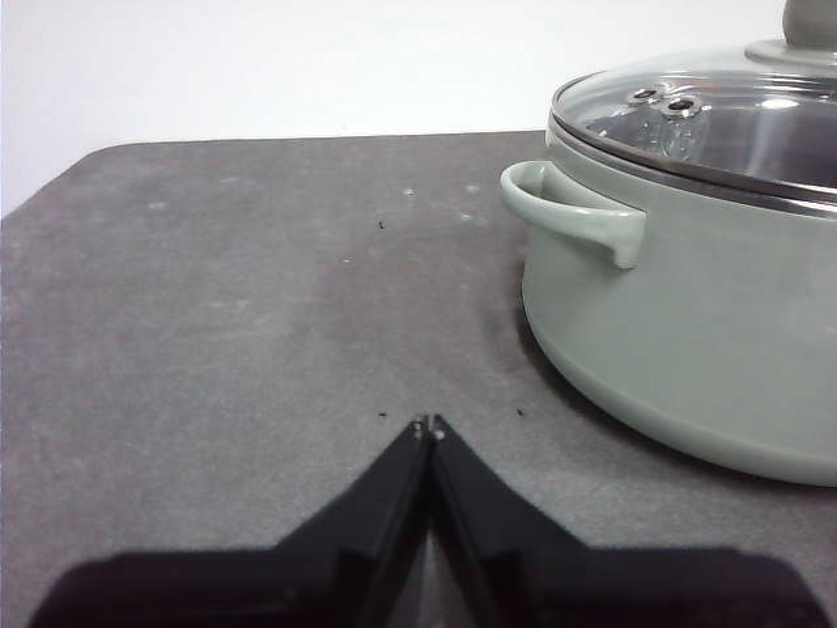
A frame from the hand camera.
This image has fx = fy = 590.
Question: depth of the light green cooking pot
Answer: 22 cm.

